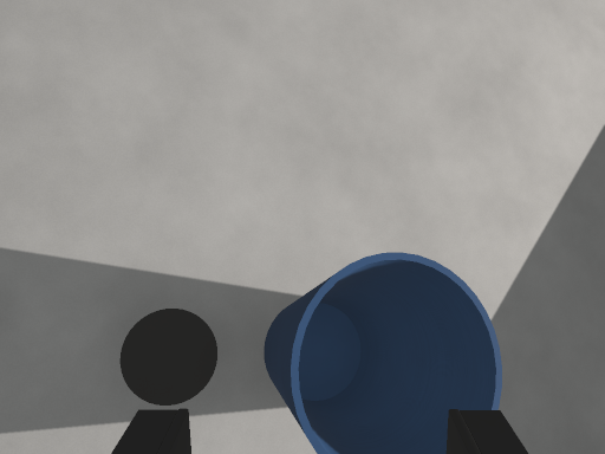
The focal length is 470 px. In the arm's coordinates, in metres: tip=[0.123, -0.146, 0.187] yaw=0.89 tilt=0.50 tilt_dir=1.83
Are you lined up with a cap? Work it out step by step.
Cap: pixel (168, 356)
Where the gripper would land: (222, 371)
Error right in the picture ≈ -0.030 m
Error up in the picture ≈ 0.010 m
Picture right, in the arm's axes = (cos(yaw), sin(yaw)) = (cos(0.89), sin(0.89)) = (0.629, 0.777)
Picture up, in the arm's axes = (-sin(yaw), cos(yaw)) = (-0.777, 0.629)
Move = error right * picture right + error up * picture up = -0.030 * (0.629, 0.777) + 0.010 * (-0.777, 0.629) = (-0.027, -0.017) m
Target = tip + move = (0.123, -0.146) + (-0.027, -0.017) = (0.096, -0.163) m
Distance to move = sqrt((-0.027)^2 + (-0.017)^2) = 0.032 m
Lined up (within 0.02 m)? 0.032 >= 0.02, so no
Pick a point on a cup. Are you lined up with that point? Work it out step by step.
Cup: pixel (384, 356)
Where the gripper would land: (222, 371)
Error right in the picture ≈ 0.088 m
Error up in the picture ≈ 0.008 m
Picture right, in the arm's axes = (cos(yaw), sin(yaw)) = (cos(0.89), sin(0.89)) = (0.629, 0.777)
Picture up, in the arm's axes = (-sin(yaw), cos(yaw)) = (-0.777, 0.629)
Move = error right * picture right + error up * picture up = 0.088 * (0.629, 0.777) + 0.008 * (-0.777, 0.629) = (0.049, 0.073) m
Target = tip + move = (0.123, -0.146) + (0.049, 0.073) = (0.172, -0.073) m
Distance to move = sqrt(0.049^2 + 0.073^2) = 0.088 m
Lined up (within 0.02 m)? 0.088 >= 0.02, so no
